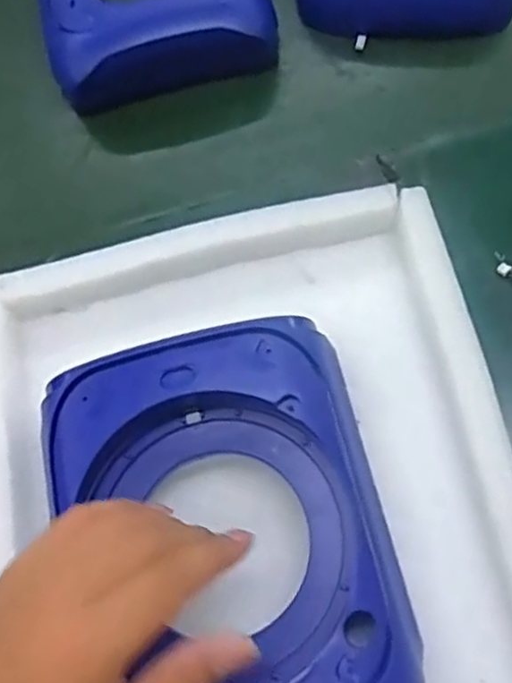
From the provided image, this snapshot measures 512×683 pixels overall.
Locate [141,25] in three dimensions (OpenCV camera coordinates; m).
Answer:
(-0.083, -0.232, 0.514)

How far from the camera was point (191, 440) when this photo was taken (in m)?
0.393

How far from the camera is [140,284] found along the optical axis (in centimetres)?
45.3

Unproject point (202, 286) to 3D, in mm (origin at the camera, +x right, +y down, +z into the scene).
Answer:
(-34, -36, 457)

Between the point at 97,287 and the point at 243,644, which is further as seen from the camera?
the point at 97,287

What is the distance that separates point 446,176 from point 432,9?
0.154m

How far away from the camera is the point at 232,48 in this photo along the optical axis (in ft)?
1.732

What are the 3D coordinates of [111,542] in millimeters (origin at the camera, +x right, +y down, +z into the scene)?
(-60, 84, 301)

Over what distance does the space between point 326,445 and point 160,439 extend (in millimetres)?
92

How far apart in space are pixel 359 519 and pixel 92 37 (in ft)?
1.286

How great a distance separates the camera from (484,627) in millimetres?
366

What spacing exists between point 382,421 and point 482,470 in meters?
0.064

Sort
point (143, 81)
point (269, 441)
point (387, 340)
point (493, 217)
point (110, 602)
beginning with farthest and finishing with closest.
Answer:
point (143, 81)
point (493, 217)
point (387, 340)
point (269, 441)
point (110, 602)

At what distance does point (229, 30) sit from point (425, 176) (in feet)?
0.598

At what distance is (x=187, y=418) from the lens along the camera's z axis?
393mm

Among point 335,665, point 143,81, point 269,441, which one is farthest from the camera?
point 143,81

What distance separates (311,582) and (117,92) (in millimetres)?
375

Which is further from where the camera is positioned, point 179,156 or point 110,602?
point 179,156

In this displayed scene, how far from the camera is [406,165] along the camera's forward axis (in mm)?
492

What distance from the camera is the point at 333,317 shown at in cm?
43.5

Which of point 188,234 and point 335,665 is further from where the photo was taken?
point 188,234

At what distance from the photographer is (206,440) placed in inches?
15.46

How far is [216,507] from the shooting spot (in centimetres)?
38.7
